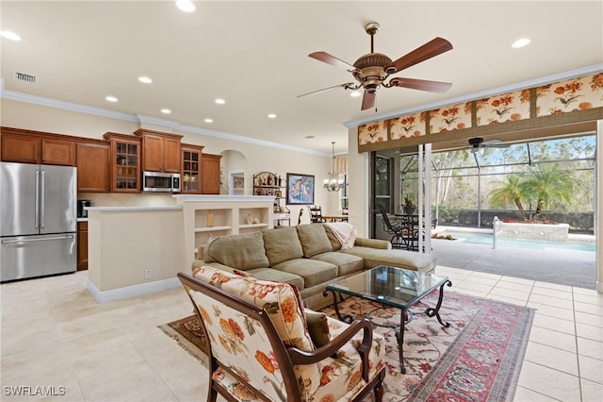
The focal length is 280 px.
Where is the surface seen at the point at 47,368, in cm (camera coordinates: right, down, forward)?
(-194, 127, 211)

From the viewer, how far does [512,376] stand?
6.66ft

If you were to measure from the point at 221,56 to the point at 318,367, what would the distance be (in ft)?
10.8

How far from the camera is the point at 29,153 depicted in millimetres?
4359

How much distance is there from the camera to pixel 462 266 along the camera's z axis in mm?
5316

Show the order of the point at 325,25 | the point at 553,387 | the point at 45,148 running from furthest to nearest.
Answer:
1. the point at 45,148
2. the point at 325,25
3. the point at 553,387

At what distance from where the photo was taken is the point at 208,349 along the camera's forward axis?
1.66 meters

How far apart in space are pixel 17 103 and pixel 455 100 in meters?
7.07

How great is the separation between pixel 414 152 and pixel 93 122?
19.8 feet

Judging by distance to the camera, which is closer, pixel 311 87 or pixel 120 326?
pixel 120 326

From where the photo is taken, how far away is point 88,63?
3.39m

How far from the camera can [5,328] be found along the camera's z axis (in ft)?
8.89

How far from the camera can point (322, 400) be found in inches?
50.4

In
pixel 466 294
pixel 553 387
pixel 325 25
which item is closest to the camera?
pixel 553 387

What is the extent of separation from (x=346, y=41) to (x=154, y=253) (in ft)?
11.7

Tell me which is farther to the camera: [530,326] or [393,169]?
[393,169]

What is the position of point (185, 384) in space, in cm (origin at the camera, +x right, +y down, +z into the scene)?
(-81, 128, 194)

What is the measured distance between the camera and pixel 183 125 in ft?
20.4

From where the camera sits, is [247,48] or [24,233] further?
[24,233]

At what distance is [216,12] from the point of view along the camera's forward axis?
2.47 meters

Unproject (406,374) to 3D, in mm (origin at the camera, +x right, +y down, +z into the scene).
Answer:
(775, 1275, 2043)

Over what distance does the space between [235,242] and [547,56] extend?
416 cm

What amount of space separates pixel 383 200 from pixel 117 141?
5280mm
